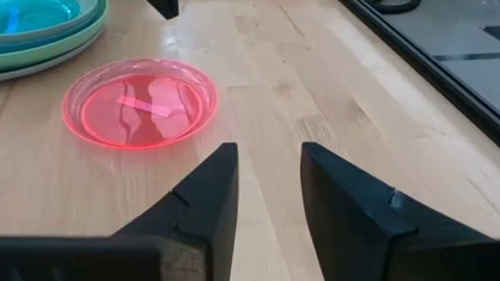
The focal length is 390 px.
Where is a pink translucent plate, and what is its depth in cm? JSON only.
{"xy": [141, 102], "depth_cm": 41.6}
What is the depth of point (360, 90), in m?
0.458
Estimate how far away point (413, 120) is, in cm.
41.6
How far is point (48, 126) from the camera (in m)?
0.375
